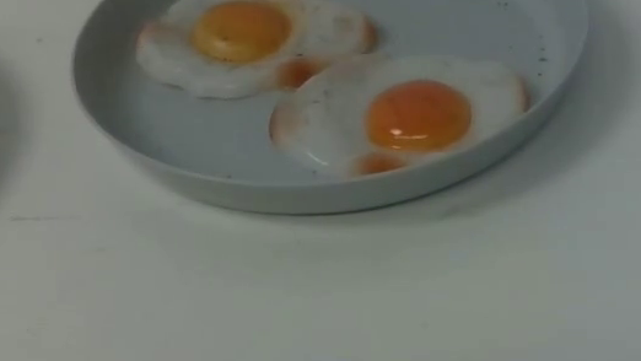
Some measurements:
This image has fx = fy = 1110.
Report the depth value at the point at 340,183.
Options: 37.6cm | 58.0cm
37.6cm
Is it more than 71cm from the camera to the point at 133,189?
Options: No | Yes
No
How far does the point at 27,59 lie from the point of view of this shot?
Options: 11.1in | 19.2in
19.2in
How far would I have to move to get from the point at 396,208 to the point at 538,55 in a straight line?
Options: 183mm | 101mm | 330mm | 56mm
101mm
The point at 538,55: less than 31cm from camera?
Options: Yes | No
No
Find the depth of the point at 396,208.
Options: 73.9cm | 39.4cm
39.4cm
